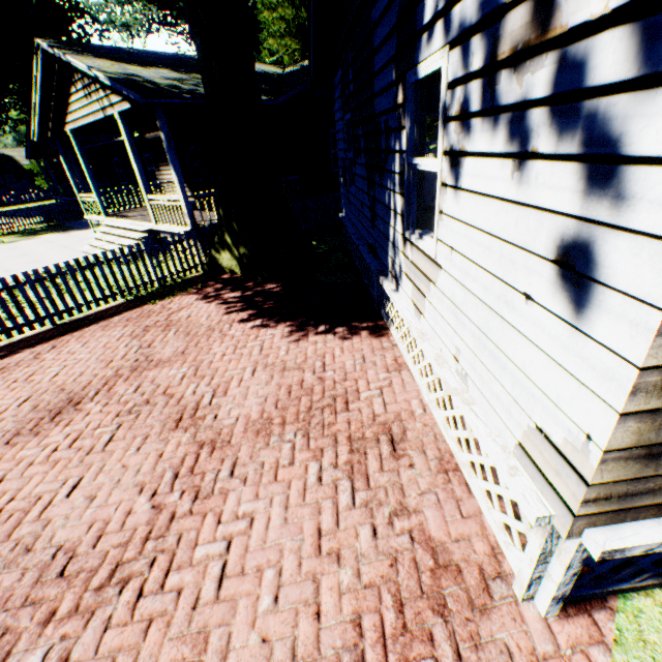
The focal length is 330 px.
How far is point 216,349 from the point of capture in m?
5.97

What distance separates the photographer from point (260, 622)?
2441 millimetres

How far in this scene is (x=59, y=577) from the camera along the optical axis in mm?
2840

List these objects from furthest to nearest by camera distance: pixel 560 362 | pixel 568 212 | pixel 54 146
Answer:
pixel 54 146 > pixel 560 362 > pixel 568 212

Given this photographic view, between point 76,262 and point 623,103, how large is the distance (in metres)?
9.38

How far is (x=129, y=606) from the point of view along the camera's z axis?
8.55ft

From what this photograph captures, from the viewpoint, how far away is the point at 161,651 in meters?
2.35

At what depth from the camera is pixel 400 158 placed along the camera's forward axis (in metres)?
3.87

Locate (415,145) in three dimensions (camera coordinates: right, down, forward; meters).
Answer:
(0.91, -2.00, 3.57)

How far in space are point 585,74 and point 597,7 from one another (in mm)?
208

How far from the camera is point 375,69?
14.6 feet

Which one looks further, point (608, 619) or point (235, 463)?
point (235, 463)

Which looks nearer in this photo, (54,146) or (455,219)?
(455,219)

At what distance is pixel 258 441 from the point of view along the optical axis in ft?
13.0

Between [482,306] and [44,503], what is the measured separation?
185 inches

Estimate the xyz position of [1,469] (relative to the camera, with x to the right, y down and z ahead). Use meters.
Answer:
(-3.95, 1.66, 3.97)

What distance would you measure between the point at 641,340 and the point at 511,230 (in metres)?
0.95

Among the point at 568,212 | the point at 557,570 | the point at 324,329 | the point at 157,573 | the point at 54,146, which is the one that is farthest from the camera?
the point at 54,146

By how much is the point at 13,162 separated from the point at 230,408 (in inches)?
2438

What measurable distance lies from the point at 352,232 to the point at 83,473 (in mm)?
6911

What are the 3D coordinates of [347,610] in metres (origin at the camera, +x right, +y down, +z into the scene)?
(0.12, 2.07, 2.45)

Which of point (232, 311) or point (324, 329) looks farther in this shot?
point (232, 311)

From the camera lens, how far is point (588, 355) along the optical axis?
1.50 meters
